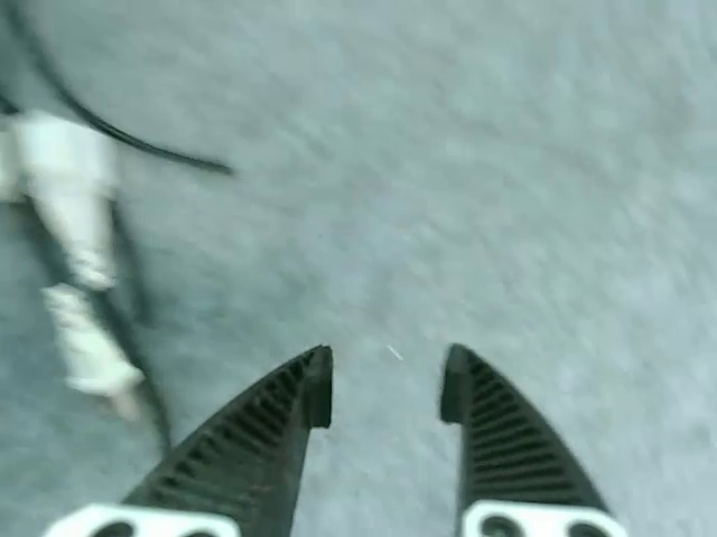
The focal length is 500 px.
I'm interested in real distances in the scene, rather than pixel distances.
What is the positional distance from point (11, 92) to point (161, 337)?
112mm

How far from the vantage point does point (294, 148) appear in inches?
7.69

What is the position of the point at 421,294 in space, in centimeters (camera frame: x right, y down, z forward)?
(1.9, 1.0, 19.4)

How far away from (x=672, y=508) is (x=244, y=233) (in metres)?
0.20

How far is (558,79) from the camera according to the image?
0.20m

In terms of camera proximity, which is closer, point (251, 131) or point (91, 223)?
point (91, 223)

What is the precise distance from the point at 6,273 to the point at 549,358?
0.686 feet

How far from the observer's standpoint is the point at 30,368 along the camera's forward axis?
0.625ft

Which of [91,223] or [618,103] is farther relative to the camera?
[618,103]

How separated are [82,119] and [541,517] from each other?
8.05 inches

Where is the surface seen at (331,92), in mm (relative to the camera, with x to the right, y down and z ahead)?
(-16, -69, 197)

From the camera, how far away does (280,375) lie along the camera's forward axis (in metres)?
0.11

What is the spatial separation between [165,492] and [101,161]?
14.6 centimetres

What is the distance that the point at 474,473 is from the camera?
8.7 cm

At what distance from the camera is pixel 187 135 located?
0.20 m

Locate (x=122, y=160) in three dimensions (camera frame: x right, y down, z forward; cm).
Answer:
(-9.5, -4.2, 19.4)

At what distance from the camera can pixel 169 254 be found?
193 millimetres

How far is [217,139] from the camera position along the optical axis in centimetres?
19.5

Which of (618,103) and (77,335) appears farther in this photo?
(618,103)

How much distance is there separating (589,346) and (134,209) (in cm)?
18.2

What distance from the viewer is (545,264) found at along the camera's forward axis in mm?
195
